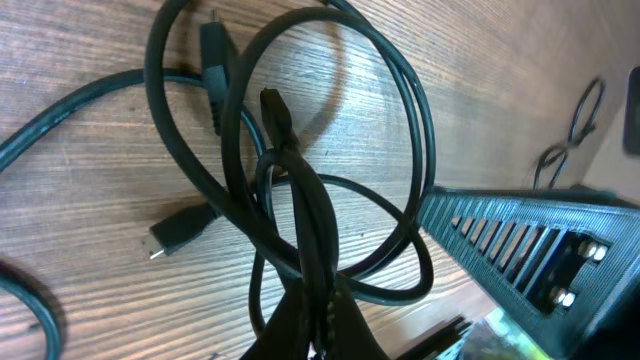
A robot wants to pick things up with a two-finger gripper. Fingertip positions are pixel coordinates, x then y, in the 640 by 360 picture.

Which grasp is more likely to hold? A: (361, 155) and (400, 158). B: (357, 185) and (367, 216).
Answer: B

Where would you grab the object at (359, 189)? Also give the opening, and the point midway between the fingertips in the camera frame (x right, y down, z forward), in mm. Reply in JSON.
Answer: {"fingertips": [[350, 191], [389, 190]], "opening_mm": 44, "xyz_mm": [37, 7, 241]}

